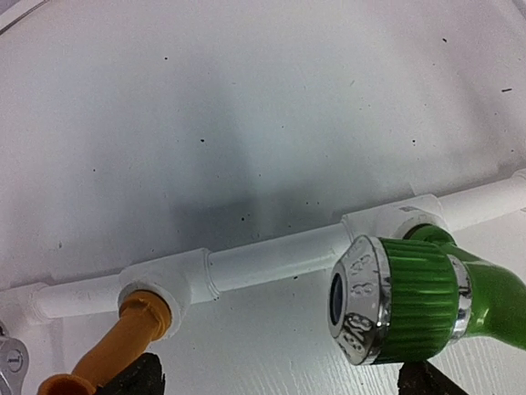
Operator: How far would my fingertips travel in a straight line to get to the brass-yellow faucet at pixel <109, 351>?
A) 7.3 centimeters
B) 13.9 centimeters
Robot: A) 7.3 centimeters
